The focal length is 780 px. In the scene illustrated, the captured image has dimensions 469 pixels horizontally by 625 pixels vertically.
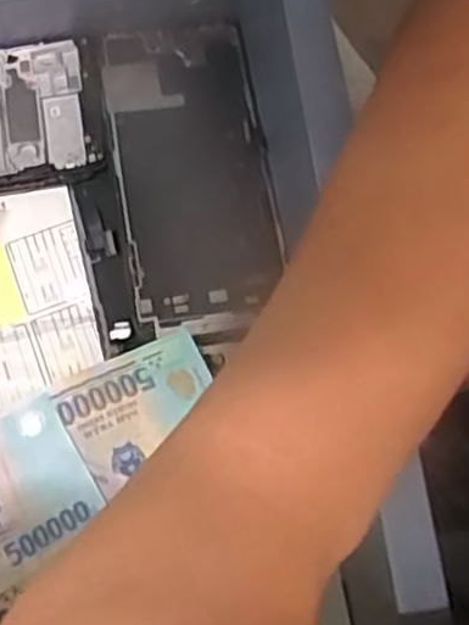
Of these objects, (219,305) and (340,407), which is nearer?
(340,407)

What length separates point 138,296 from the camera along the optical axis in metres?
0.350

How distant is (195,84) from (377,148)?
0.496 feet

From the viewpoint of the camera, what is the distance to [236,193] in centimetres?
37.2

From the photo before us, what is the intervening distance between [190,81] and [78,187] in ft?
0.250

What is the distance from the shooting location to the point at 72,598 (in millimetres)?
181

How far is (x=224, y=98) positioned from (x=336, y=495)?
230mm

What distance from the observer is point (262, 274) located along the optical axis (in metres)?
0.365

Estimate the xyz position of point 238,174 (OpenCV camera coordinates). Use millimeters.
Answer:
(2, -66, 373)

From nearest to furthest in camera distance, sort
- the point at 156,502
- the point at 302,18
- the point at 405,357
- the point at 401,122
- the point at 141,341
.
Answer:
the point at 156,502 → the point at 405,357 → the point at 401,122 → the point at 302,18 → the point at 141,341

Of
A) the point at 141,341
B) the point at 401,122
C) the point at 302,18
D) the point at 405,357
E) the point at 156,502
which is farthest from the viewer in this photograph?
the point at 141,341

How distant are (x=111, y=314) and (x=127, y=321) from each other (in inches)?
0.41

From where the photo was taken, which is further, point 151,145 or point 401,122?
point 151,145

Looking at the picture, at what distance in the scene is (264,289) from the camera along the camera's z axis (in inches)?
14.29

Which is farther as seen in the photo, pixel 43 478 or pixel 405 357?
pixel 43 478

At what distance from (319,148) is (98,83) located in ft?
0.458

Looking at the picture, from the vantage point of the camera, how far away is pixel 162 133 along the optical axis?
1.212 ft

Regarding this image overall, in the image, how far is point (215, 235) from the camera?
365mm

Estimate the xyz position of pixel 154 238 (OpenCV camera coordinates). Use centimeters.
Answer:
(-3.7, -3.4, 35.7)

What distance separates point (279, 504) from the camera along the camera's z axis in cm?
20.0

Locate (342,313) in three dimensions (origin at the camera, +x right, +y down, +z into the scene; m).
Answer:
(0.030, 0.000, 0.225)

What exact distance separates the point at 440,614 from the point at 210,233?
17.8 cm

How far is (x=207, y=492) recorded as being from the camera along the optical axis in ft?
0.644
